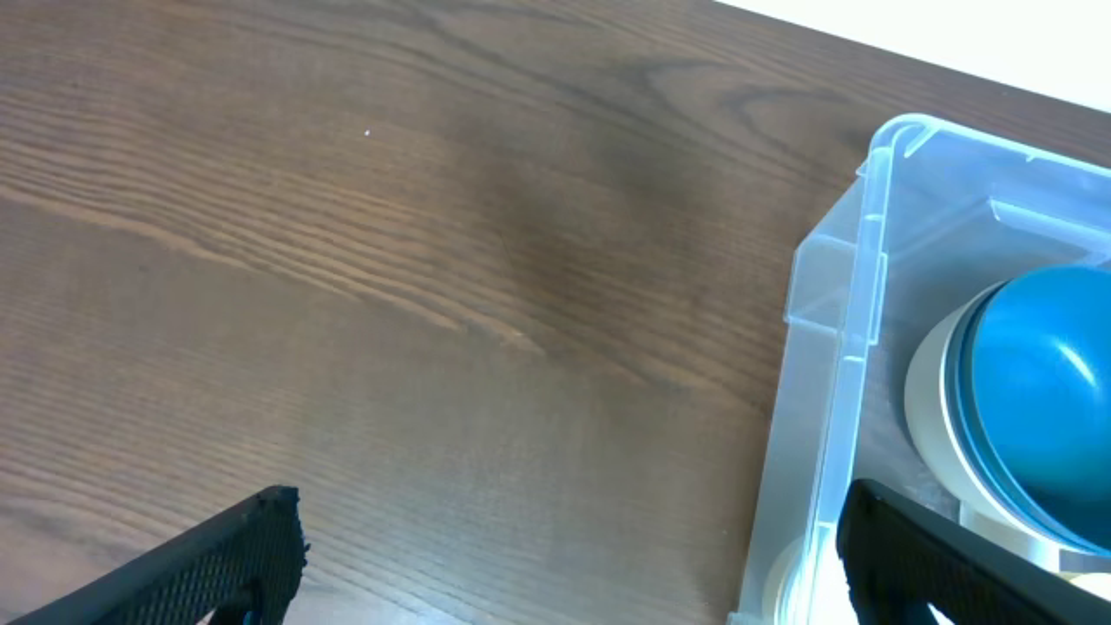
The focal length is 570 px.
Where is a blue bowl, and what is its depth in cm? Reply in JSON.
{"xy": [1032, 339], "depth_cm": 37.9}
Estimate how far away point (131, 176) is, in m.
0.409
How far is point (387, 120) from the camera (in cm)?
44.0
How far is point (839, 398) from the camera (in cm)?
26.5
